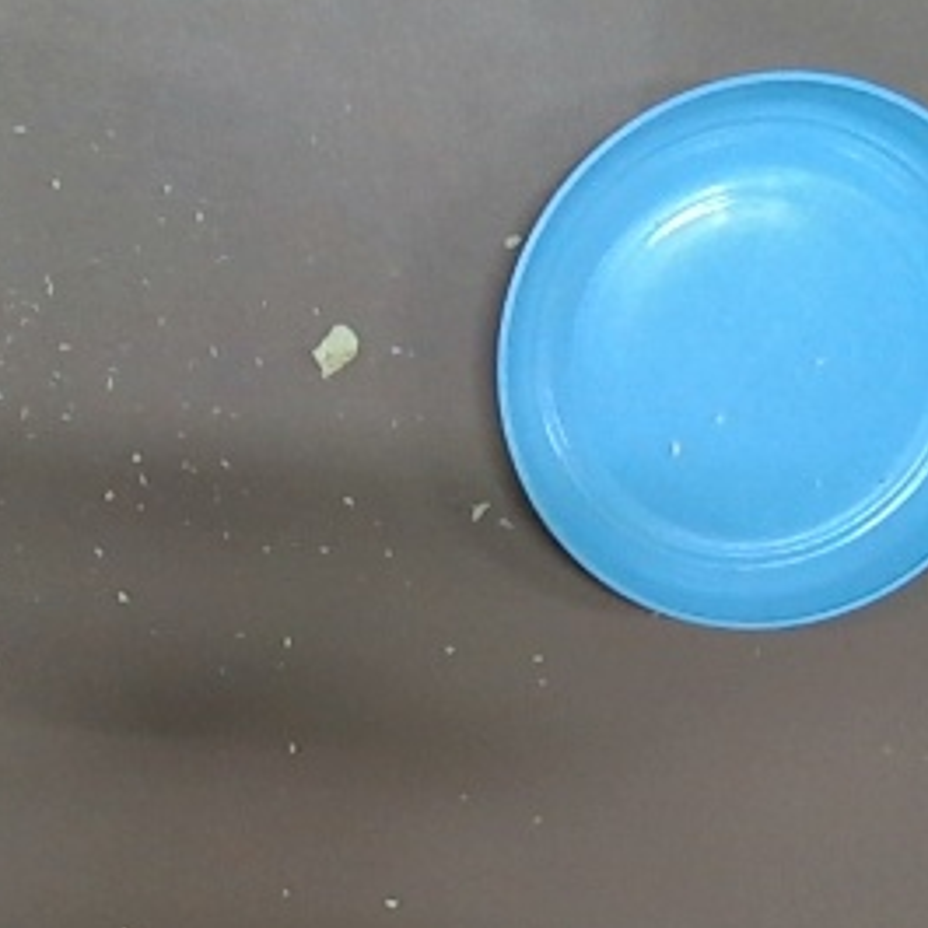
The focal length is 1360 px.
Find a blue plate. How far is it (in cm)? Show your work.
Pixel: (772, 309)
Endpoints: (770, 75), (770, 625)
Size in pixels = 625 − 75 = 550 px
Real size ≈ 19.8 cm
Depth = focal length × real size ÷ size in pixels = 1360 × 19.8 ÷ 550 = 49.0 cm
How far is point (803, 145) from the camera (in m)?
0.476
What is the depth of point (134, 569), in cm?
51.5
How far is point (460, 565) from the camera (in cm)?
52.2
